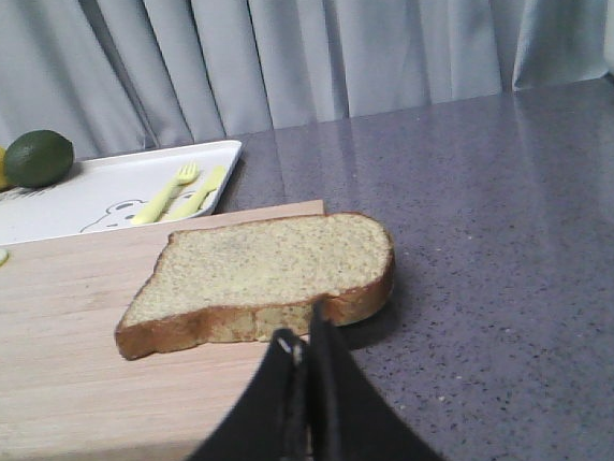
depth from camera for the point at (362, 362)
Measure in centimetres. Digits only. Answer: 25.9
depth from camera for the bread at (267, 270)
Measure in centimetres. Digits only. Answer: 28.8
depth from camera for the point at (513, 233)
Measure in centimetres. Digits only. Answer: 35.7
